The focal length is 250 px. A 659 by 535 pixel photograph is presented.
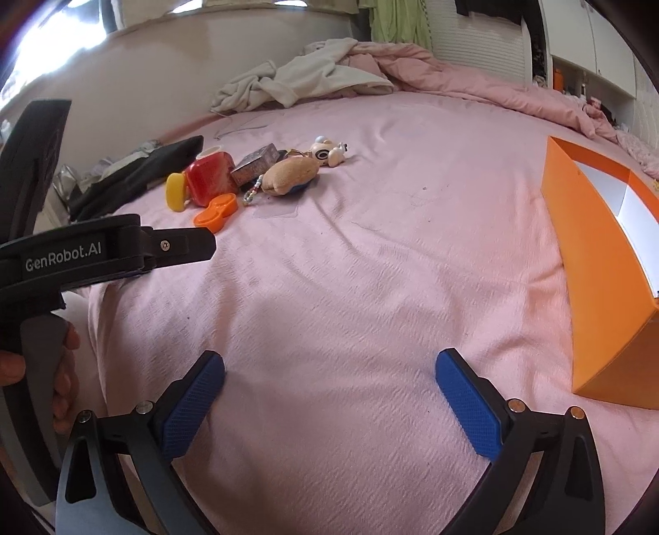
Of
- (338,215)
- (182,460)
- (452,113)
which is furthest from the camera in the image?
(452,113)

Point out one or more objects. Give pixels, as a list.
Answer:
- container (593, 263)

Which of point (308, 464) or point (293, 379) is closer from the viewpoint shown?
point (308, 464)

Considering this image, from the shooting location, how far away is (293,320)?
5.12 inches

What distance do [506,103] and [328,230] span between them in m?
0.995

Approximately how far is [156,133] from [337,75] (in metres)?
0.702

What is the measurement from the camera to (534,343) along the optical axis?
0.307ft

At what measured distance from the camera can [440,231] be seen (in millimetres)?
166

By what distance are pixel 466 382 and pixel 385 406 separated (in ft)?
0.112

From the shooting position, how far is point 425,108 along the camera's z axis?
20.24 inches

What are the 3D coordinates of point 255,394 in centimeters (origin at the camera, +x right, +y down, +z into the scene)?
(-3.2, 5.1, 10.2)

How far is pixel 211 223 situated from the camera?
198mm

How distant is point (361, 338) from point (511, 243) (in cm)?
13.2

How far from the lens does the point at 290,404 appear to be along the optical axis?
9.8cm

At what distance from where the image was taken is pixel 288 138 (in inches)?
15.66

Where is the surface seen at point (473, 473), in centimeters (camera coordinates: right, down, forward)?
(5.5, 7.4, 6.3)

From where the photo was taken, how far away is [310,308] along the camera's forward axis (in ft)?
0.443

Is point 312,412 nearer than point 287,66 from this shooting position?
Yes
